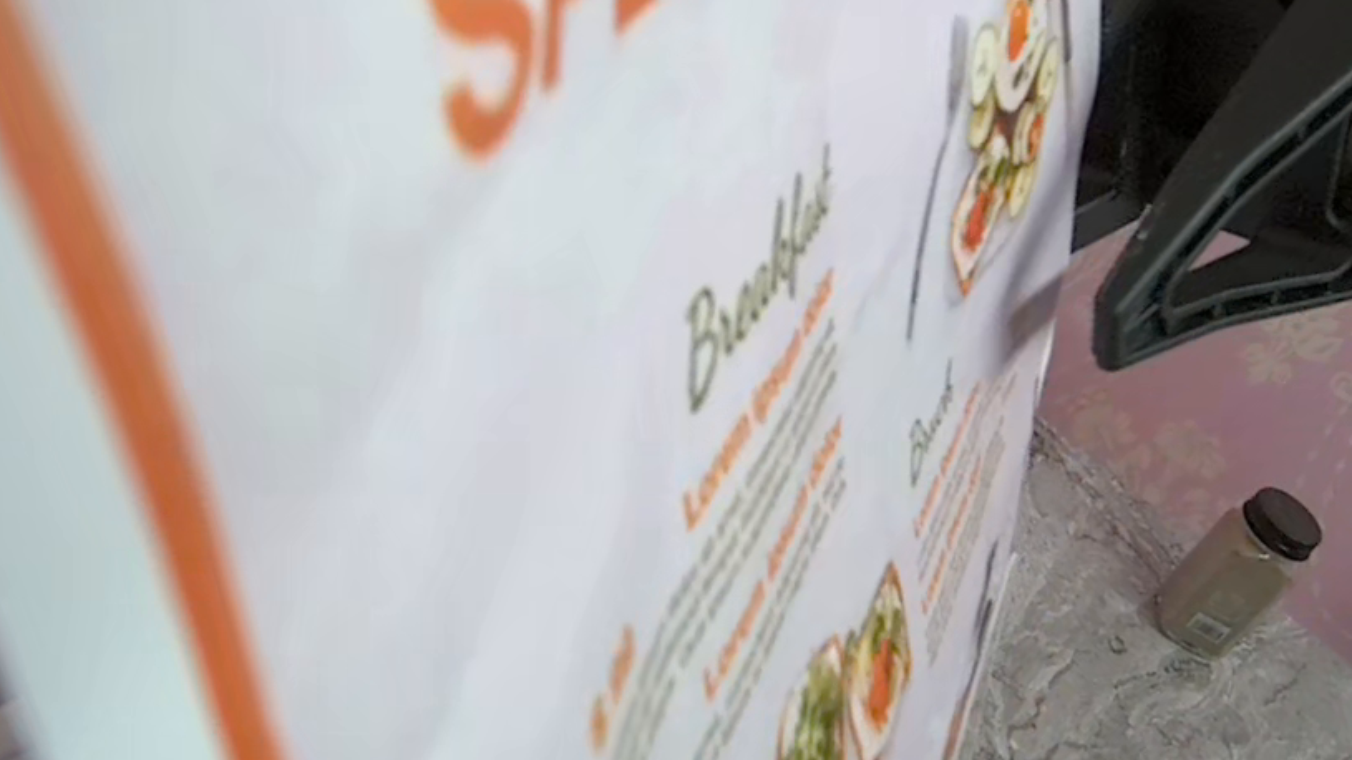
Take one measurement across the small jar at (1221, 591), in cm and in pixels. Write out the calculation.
Actual size ≈ 11.3 cm
Opposite edges: (1179, 641), (1298, 501)
Size in the image = sqrt((1298 - 1179)^2 + (641 - 501)^2) = 184 px
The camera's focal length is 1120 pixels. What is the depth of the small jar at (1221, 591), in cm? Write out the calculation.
Depth = focal length * actual size / size in the image = 1120 * 11.3 / 184 = 68.8 cm
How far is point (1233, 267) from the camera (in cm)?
20.9
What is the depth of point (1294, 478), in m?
0.812
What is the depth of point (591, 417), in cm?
6.8
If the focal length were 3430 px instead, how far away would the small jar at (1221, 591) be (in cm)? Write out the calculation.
Depth = focal length * actual size / size in the image = 3430 * 11.3 / 184 = 210.6 cm
